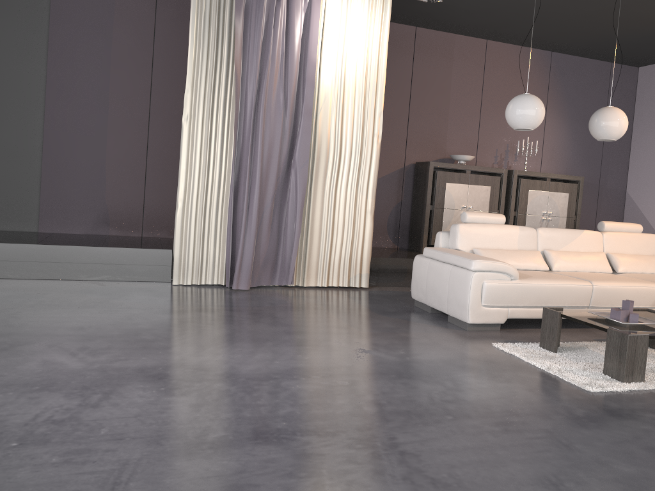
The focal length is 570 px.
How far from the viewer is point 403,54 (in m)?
6.82

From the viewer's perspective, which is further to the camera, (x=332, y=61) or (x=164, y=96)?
(x=164, y=96)

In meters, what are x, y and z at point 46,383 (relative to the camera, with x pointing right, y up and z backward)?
(-1.25, -0.73, -2.51)

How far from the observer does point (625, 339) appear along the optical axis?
3.14 m

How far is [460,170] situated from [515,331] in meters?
2.98

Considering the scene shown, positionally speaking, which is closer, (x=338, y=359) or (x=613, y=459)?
(x=613, y=459)

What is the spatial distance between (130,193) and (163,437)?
4.29 meters

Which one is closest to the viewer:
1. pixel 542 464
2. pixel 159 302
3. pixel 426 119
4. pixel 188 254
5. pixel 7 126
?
pixel 542 464

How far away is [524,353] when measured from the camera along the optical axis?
358cm

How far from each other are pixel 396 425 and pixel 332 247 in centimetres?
321

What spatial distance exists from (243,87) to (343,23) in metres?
1.18

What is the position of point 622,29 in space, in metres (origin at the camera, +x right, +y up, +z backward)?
(3.31, 2.11, -6.37)

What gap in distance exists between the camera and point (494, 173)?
275 inches

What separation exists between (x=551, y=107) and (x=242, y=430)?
670cm

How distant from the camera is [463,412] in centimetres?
255

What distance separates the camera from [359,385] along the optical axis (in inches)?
110

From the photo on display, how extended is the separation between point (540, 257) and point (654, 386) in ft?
6.08

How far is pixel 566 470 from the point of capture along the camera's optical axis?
6.77 ft

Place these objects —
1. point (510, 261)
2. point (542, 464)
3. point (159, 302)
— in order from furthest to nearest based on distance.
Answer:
point (510, 261) → point (159, 302) → point (542, 464)

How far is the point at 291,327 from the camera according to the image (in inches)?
152

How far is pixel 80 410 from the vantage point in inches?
88.5

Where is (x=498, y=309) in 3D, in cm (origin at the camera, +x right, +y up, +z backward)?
(126, -68, -418)

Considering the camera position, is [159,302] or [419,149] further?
[419,149]
